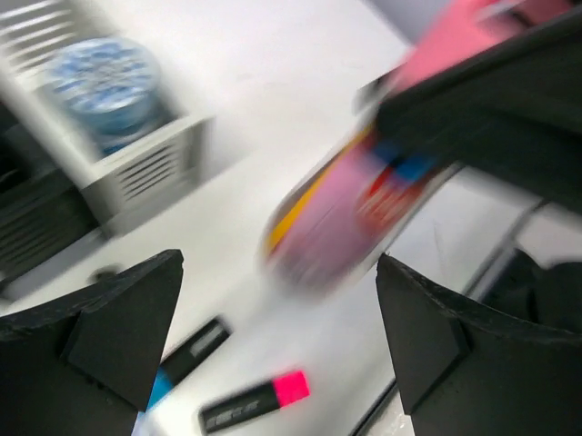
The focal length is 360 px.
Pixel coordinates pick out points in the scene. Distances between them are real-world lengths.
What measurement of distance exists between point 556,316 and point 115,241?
1.436 feet

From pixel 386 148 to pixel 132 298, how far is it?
0.090 meters

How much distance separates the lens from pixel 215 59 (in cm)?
46.9

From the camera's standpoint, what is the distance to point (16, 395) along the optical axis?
0.063 m

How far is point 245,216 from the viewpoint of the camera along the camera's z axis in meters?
0.404

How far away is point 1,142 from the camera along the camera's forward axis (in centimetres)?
24.3

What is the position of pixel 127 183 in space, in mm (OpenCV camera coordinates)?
(-141, -32, 306)

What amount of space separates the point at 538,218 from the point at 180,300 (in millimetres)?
513

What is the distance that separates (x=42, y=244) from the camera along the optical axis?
0.955 feet

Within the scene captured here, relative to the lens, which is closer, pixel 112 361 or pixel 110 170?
pixel 112 361

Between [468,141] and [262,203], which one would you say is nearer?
[468,141]

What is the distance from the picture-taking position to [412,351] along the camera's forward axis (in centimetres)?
10.3

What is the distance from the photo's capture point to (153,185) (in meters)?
0.345

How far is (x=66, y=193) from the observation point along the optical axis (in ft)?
0.837

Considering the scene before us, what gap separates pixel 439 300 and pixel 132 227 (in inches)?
13.45

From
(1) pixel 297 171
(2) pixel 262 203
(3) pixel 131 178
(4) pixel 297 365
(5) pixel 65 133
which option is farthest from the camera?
(1) pixel 297 171

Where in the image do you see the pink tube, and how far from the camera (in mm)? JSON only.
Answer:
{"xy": [341, 209], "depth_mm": 131}

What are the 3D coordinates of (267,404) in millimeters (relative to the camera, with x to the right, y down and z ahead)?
(-22, 171, 330)
